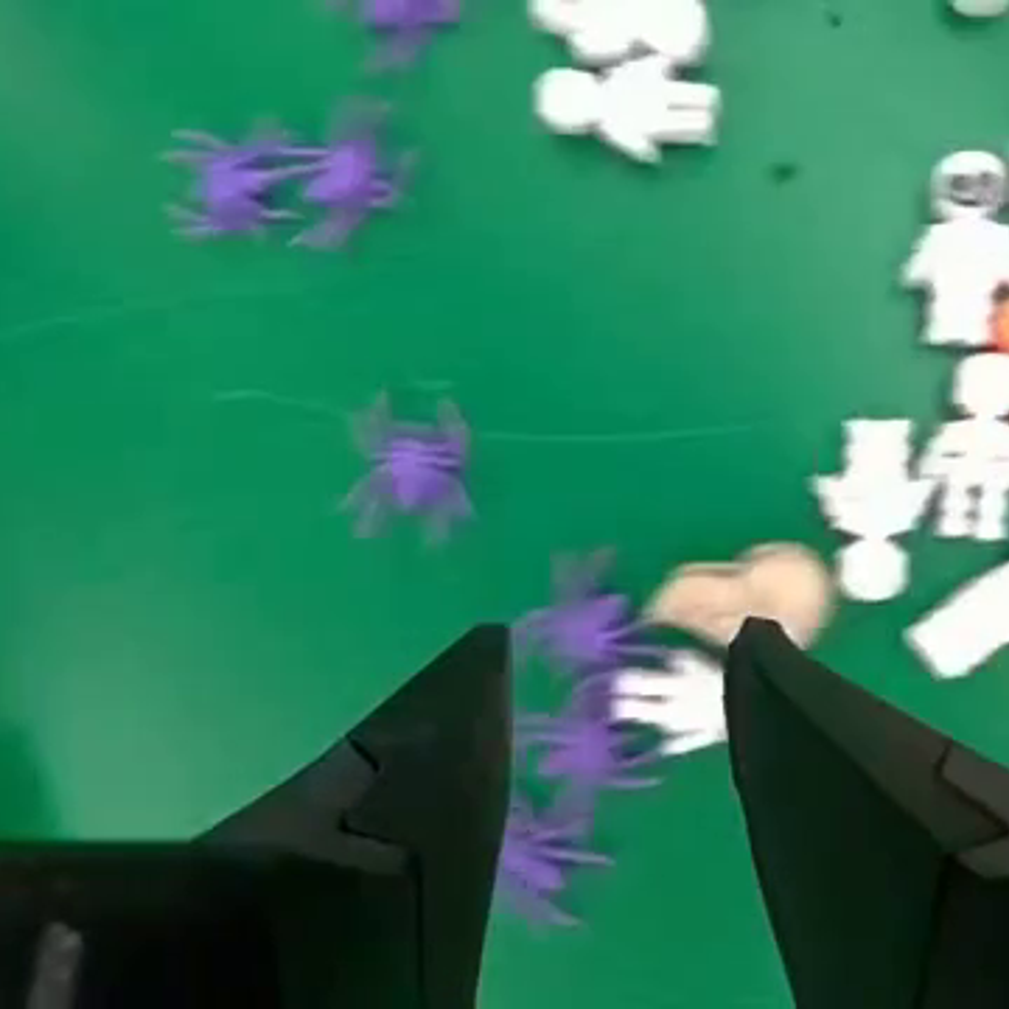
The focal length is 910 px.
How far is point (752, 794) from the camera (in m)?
0.094
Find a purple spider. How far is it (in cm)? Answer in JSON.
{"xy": [542, 853], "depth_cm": 19.8}
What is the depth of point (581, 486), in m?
0.196
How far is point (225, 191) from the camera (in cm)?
21.6
